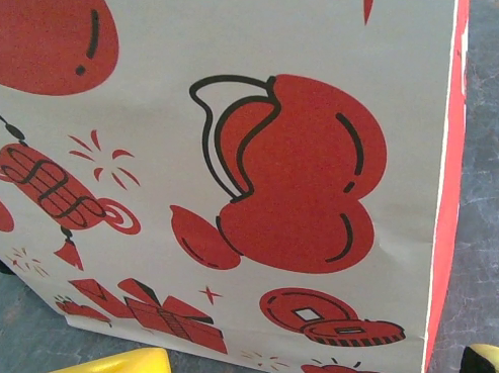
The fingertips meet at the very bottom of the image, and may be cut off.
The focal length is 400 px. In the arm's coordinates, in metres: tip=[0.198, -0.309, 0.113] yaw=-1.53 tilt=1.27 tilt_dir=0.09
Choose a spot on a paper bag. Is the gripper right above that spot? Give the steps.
Paper bag: at (248, 179)
Going straight down, the gripper lands: below the image
Gap right in the image: about -0.011 m
Gap up in the image: about 0.035 m
Image right, in the arm's axes = (cos(yaw), sin(yaw)) = (cos(-1.53), sin(-1.53)) = (0.041, -0.999)
Image up, in the arm's axes = (-sin(yaw), cos(yaw)) = (0.999, 0.041)
Move = gap right * image right + gap up * image up = -0.011 * (0.041, -0.999) + 0.035 * (0.999, 0.041) = (0.035, 0.012) m
Target = tip + move = (0.198, -0.309) + (0.035, 0.012) = (0.233, -0.297) m
Length of the move = sqrt(0.035^2 + 0.012^2) = 0.037 m
Lined up (within 0.02 m)? 0.037 >= 0.02, so no
